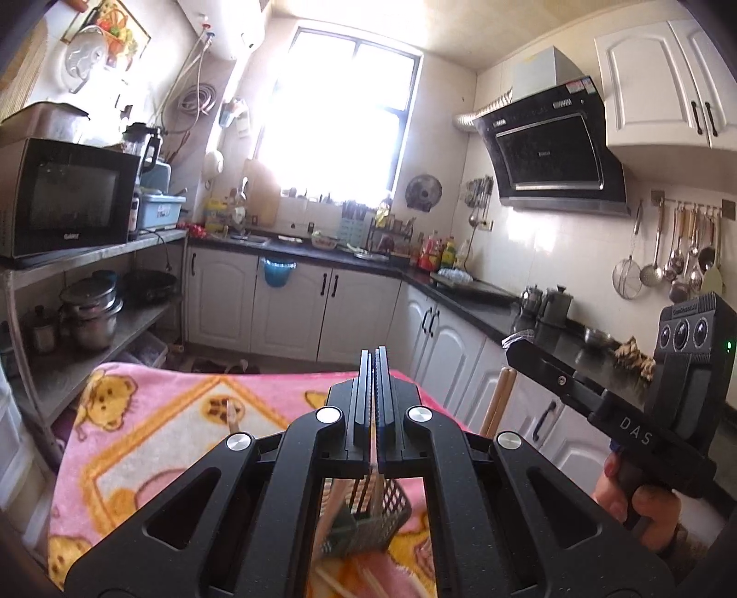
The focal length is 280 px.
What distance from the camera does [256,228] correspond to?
6.132ft

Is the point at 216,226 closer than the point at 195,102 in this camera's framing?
No

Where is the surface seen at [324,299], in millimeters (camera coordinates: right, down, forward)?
(-240, 33, 1586)

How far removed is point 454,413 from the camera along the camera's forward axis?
38.86 inches

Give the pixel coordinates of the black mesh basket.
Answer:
(368,520)

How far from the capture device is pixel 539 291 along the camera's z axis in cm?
112.4

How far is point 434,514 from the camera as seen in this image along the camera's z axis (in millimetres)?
52

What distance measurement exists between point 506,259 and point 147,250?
214.7cm

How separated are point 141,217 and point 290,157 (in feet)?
4.366

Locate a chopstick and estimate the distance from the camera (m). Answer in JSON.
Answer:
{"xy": [377, 490], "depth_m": 0.281}

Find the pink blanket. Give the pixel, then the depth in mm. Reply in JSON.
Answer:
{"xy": [152, 441], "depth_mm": 319}

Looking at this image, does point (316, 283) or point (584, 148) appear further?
point (316, 283)

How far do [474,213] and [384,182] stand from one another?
0.745 metres

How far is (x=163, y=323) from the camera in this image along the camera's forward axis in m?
1.306

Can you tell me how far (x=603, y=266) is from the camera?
0.920m

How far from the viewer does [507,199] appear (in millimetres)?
1484

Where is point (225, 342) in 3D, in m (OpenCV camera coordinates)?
(-0.850, 0.296, 1.525)

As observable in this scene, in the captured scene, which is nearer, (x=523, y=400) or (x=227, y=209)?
(x=523, y=400)

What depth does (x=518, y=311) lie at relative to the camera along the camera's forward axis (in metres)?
1.217

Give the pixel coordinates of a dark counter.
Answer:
(488, 314)

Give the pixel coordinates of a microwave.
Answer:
[64,197]

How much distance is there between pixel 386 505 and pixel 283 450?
12.25 inches
